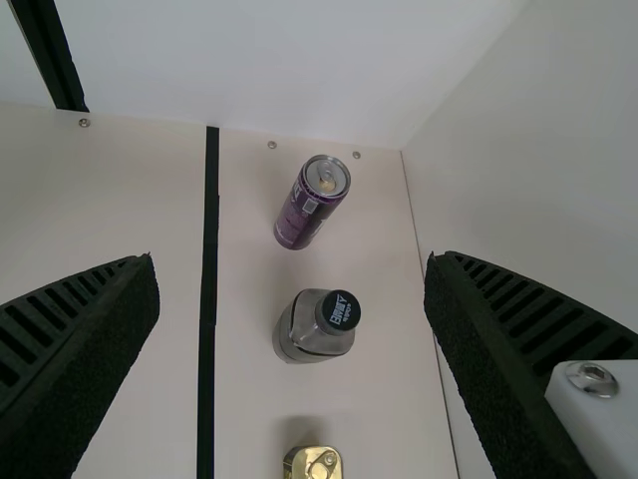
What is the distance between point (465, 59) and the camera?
0.51 metres

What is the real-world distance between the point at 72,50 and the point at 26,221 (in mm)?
204

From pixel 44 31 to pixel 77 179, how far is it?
16.6 centimetres

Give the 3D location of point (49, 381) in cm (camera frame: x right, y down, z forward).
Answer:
(-4.6, 2.4, 6.6)

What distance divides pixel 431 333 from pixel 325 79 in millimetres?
382

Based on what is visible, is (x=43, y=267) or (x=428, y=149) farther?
(x=428, y=149)

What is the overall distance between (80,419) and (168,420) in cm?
40.1

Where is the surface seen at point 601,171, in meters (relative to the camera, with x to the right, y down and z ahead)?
(0.255, -0.061, 0.351)

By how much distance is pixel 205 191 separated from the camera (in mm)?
539

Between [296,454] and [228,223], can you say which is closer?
[296,454]

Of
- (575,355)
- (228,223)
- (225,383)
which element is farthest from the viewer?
(228,223)

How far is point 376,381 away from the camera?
510mm

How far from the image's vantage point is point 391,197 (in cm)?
63.6

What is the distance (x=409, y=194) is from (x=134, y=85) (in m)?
0.43

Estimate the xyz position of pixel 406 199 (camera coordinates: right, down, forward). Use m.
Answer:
(0.142, -0.065, 0.644)

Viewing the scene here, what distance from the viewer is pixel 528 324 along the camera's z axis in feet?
0.26

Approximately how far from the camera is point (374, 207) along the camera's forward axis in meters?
0.62

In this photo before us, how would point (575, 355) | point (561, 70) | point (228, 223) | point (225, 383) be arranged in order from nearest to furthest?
point (575, 355)
point (561, 70)
point (225, 383)
point (228, 223)

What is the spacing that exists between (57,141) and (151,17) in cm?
21.3

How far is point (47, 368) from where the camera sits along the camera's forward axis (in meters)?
0.07

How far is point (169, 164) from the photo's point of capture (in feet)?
1.76

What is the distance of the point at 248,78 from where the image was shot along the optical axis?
0.51 m

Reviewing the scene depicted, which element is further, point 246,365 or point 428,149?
point 428,149
